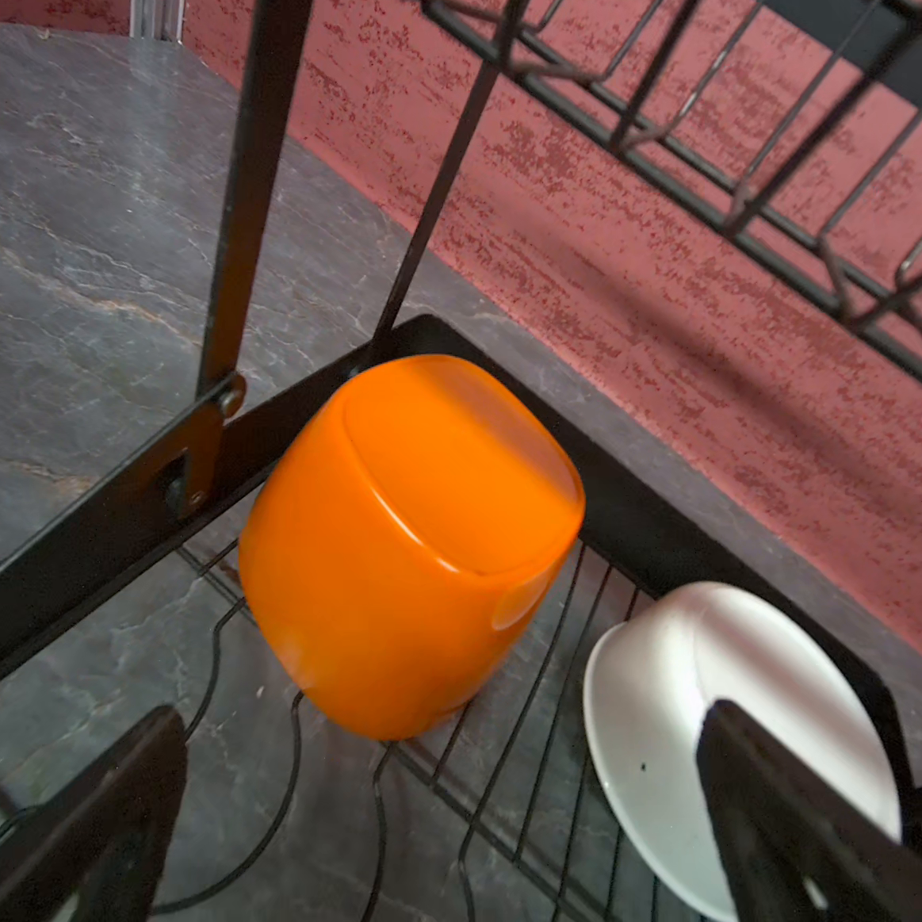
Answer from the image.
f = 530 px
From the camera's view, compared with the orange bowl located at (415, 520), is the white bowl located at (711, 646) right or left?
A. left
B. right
B.
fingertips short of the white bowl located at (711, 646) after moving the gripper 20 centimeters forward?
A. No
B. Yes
A.
